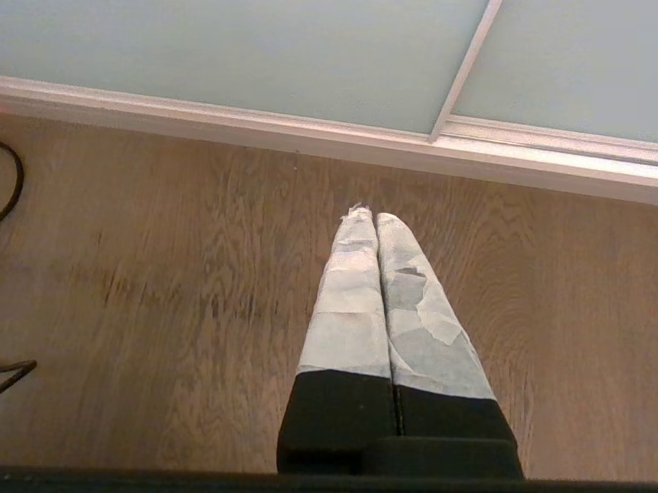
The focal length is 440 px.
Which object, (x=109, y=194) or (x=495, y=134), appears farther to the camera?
(x=109, y=194)

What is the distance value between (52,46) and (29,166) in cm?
21.7

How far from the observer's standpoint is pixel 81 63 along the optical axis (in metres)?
0.64

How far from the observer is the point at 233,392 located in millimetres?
633

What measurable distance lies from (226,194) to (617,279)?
0.64m

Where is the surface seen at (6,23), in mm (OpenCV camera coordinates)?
(-421, -292, 576)

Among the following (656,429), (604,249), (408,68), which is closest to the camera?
(408,68)

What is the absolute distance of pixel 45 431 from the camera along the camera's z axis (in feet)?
2.01

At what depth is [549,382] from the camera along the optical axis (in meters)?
0.65

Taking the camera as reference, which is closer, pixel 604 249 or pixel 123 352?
pixel 123 352

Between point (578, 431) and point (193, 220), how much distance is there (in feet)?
2.15

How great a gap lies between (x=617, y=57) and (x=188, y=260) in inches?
24.36

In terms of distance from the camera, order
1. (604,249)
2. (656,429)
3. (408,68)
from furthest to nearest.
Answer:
(604,249) → (656,429) → (408,68)

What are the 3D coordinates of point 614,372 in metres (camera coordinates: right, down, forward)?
(0.427, 0.188, 0.651)

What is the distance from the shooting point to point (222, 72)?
0.61 meters

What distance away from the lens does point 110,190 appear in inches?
28.25

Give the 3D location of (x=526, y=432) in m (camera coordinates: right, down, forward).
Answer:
(0.282, 0.266, 0.623)

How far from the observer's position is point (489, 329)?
66.5 cm

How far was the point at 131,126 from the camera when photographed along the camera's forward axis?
0.74 m

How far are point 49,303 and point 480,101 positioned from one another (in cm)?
68.5

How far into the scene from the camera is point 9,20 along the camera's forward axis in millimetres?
572

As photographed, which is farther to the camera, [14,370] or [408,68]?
[14,370]

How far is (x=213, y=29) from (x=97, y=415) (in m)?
0.54
